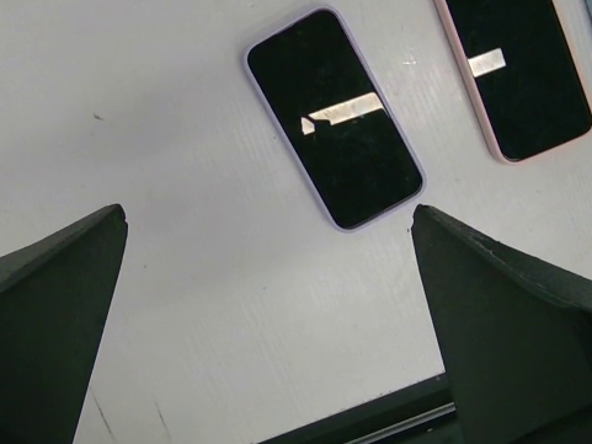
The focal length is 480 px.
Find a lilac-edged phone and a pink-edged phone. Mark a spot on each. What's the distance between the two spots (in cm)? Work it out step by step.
Lilac-edged phone: pixel (335, 118), depth ≈ 33.5 cm
Pink-edged phone: pixel (513, 47), depth ≈ 33.2 cm
Difference across the image ≈ 13.3 cm
Depth difference = 33.5 − 33.2 = 0.3 cm
Total distance = √(difference across the image² + depth difference²) = √(13.3² + 0.3²) = 13.3 cm
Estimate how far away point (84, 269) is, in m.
0.117
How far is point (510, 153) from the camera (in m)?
0.338
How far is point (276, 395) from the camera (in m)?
0.361
